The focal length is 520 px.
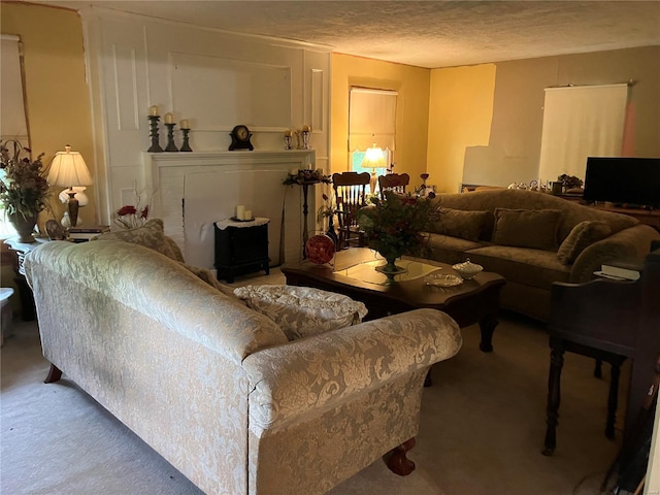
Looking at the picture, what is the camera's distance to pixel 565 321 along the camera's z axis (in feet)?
7.45

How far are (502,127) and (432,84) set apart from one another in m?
1.32

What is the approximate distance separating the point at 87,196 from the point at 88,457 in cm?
262

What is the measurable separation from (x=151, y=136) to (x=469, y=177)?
184 inches

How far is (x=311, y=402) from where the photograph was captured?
151 cm

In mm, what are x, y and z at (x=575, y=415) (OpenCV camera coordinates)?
(1282, 874, 2732)

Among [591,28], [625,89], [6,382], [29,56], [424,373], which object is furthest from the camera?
[625,89]

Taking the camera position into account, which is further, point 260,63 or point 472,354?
point 260,63

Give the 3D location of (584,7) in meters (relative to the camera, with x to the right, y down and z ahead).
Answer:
(1.95, -1.84, 4.01)

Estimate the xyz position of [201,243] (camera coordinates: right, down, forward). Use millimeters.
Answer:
(-1263, -36, 5156)

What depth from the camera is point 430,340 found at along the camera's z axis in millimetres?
1875

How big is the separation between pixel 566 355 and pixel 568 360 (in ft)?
0.27

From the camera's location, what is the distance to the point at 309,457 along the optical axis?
1784mm

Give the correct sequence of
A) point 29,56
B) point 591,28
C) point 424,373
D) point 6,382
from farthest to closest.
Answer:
1. point 591,28
2. point 29,56
3. point 6,382
4. point 424,373

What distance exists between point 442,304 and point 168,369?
1578 mm

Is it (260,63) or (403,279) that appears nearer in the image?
(403,279)

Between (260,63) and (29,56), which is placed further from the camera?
(260,63)

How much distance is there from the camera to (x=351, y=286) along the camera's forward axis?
3.29 m

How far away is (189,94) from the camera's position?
4867 millimetres

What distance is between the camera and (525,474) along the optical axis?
2.26 m

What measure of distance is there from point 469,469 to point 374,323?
0.95m

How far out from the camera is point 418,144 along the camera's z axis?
25.5ft

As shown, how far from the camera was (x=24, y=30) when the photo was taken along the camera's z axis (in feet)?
12.8
